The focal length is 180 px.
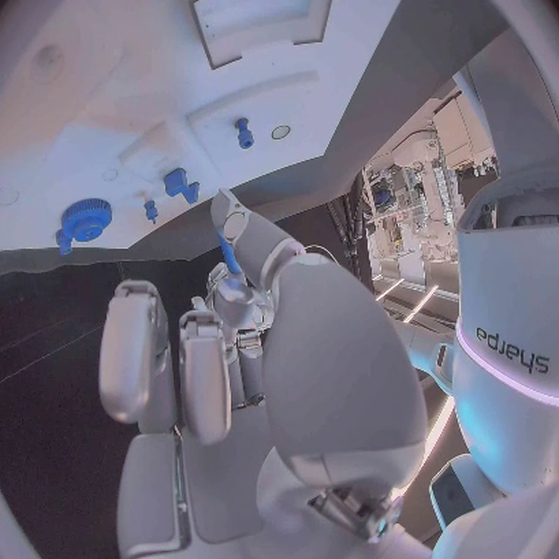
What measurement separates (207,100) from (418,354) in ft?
1.732

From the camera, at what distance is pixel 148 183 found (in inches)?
6.26

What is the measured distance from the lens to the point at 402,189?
8.526 feet

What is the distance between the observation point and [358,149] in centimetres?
29.5

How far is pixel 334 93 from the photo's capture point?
14.3cm

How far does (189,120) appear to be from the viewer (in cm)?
11.8

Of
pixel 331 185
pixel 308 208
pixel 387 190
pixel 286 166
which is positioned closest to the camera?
pixel 286 166

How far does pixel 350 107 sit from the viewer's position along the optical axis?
0.169m

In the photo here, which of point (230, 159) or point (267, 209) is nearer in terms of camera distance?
point (230, 159)

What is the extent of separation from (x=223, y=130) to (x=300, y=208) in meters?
0.497

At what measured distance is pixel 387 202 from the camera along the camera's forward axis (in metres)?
2.733

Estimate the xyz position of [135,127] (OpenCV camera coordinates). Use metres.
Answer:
(-0.106, -0.093, 0.095)

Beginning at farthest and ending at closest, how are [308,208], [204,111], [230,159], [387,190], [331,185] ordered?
[387,190]
[308,208]
[331,185]
[230,159]
[204,111]

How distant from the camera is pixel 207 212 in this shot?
1.097 ft

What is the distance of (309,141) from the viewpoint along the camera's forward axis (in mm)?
220

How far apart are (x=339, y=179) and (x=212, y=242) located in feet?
1.425

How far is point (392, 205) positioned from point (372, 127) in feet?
10.472

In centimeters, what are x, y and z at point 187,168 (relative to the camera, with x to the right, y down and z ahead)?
(-9.6, -9.5, 16.8)

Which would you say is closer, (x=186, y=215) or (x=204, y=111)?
(x=204, y=111)

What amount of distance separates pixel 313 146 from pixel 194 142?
6.55 inches

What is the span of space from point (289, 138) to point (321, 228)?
533mm

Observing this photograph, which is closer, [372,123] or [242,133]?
[242,133]

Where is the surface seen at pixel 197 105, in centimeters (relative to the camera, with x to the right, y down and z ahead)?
(-6.1, -10.7, 11.0)
